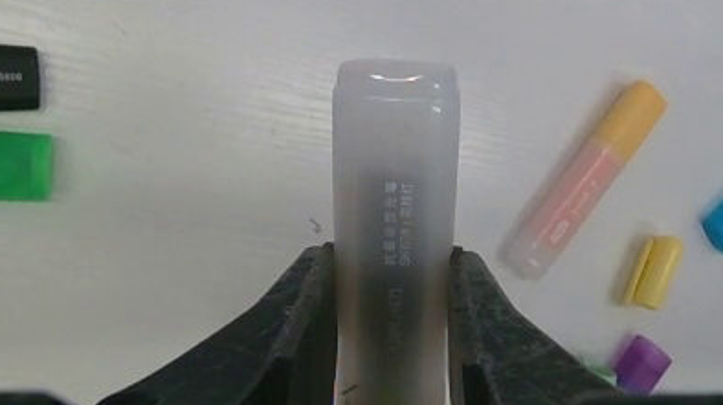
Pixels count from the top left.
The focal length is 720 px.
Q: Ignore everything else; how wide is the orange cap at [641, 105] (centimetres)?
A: 2.3
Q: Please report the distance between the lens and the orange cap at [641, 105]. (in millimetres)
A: 364
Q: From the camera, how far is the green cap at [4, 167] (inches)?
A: 10.2
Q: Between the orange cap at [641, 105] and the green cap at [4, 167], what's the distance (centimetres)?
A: 28.5
